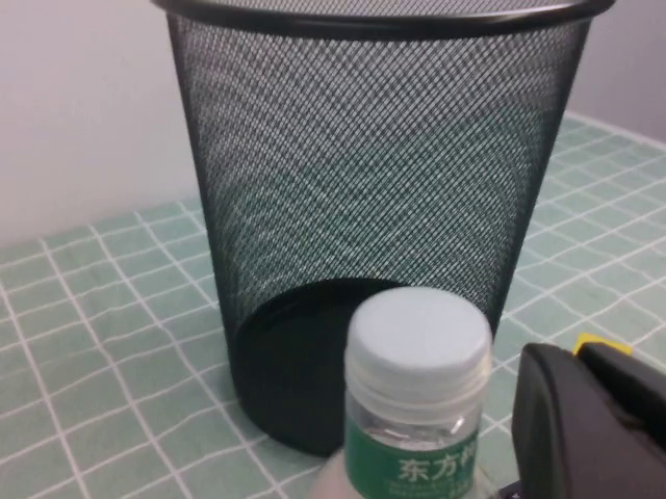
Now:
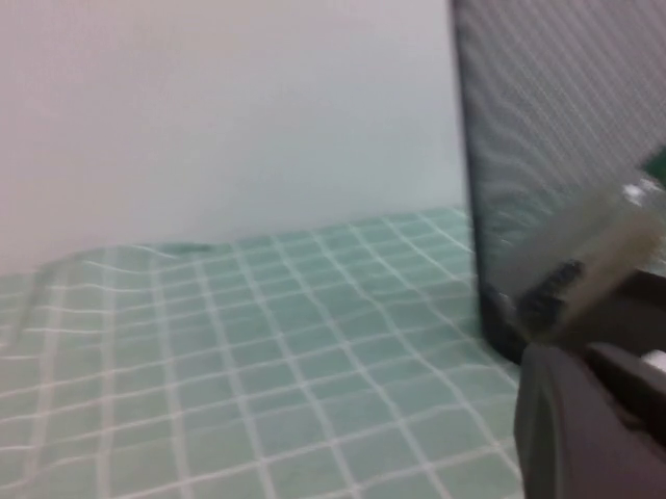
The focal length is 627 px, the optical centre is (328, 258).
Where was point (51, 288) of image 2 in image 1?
out of view
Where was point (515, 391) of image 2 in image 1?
[265, 485]
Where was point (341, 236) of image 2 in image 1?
[80, 245]
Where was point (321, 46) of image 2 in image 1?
[13, 9]
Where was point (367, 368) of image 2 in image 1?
[86, 473]
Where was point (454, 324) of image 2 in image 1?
[203, 381]
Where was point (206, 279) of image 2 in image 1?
out of view
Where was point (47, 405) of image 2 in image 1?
out of view
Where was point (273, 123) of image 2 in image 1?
out of view
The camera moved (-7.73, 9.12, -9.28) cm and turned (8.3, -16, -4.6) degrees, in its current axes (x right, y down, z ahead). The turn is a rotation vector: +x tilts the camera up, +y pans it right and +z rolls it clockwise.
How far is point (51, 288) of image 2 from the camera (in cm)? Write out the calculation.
Same point in image 1: out of view, so can't triangulate
Depth by eye ~ 62.0 cm
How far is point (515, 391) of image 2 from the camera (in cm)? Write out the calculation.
Same point in image 1: (265, 485)
Lens distortion: small
With the camera's turn undone = (265, 485) rotated by (-8.3, 16, 4.6) degrees = (420, 598)
Shift in y = 598 - 391 = 207 px
Pixels from centre = 598 - 258 = 340 px
Depth = (focal length * move down - pixels from centre * move ahead) / shift = (627 * 9.12 - 340 * (-9.28)) / 207 = (5718.24 - (-3155.2)) / 207 = 8873.44 / 207 = 42.9 cm
